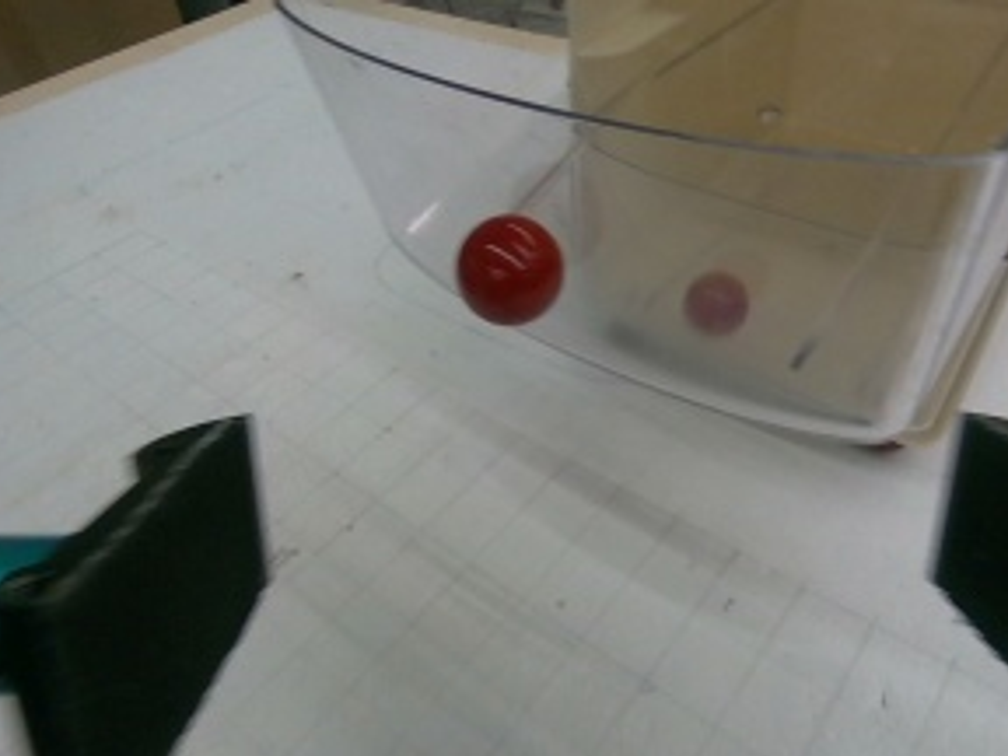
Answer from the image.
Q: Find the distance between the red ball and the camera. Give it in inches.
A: From the lens, the red ball is about 4.6 inches away.
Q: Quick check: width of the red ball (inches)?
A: From the image, the width of the red ball is estimated at 0.6 inches.
